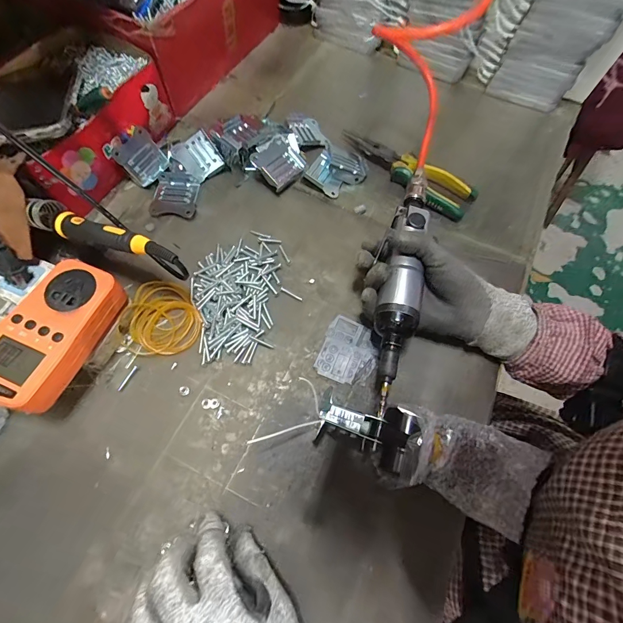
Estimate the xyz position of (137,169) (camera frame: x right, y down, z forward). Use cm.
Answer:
(-21.8, -17.7, 43.5)

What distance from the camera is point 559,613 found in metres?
0.229

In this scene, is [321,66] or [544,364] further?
[321,66]

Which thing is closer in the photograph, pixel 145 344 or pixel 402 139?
pixel 145 344

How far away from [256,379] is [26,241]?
0.855 feet

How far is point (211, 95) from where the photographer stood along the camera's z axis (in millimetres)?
535

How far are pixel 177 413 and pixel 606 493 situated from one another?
341mm

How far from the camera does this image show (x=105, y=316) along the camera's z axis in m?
0.312

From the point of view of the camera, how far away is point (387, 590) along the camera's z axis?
0.923 feet

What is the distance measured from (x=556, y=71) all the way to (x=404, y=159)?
279mm

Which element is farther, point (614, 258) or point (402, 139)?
point (614, 258)

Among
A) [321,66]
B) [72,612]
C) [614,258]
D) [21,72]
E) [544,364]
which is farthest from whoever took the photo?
[614,258]

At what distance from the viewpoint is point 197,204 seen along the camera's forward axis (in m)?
0.432

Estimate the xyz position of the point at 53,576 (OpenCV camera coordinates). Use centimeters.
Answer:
(-20.3, 20.8, 27.4)

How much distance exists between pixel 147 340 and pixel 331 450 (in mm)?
213

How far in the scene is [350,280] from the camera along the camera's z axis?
39.8 cm

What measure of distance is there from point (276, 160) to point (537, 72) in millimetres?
409

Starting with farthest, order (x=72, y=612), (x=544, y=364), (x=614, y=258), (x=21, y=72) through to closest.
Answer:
(x=614, y=258) → (x=21, y=72) → (x=544, y=364) → (x=72, y=612)

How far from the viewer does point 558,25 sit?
18.23 inches

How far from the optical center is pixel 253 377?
1.148 feet

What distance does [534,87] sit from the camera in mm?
526

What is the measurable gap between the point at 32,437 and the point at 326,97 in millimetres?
584

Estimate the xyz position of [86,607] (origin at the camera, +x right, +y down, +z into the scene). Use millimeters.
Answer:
(-172, 226, 266)
